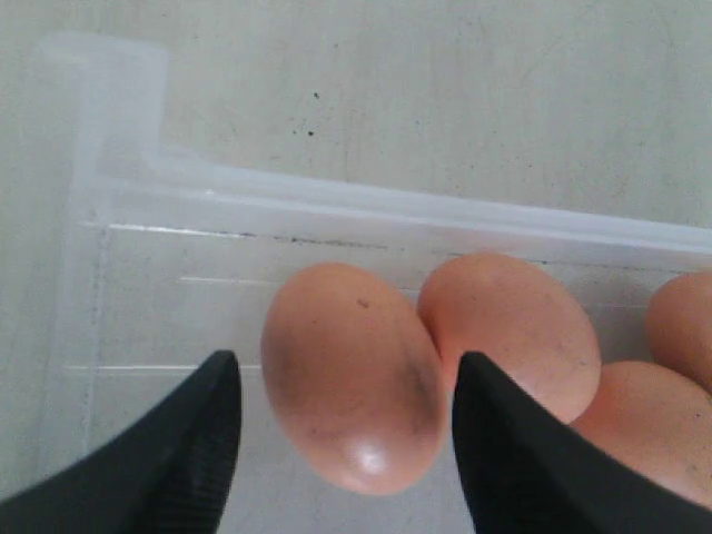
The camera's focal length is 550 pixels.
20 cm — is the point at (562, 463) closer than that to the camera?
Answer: Yes.
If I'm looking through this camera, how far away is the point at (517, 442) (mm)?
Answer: ~84 mm.
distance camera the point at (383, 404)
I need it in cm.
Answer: ~11.4 cm.
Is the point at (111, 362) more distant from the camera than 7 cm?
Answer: Yes.
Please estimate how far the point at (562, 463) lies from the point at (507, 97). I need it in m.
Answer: ~0.146 m.
